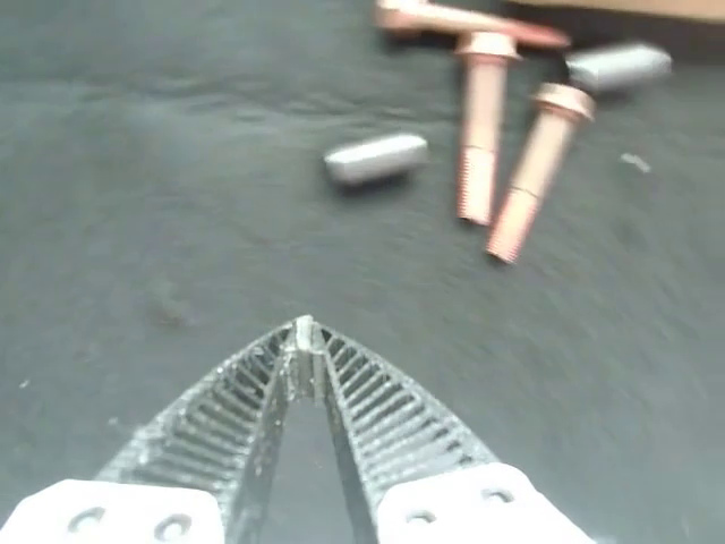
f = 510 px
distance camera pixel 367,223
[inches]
8.4
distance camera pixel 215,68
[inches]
8.1
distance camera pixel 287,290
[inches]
8.3
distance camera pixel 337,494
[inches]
8.4
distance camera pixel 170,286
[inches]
8.1
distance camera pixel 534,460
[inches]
8.7
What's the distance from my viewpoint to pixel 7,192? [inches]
7.9
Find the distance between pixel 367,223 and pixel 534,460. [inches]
4.9
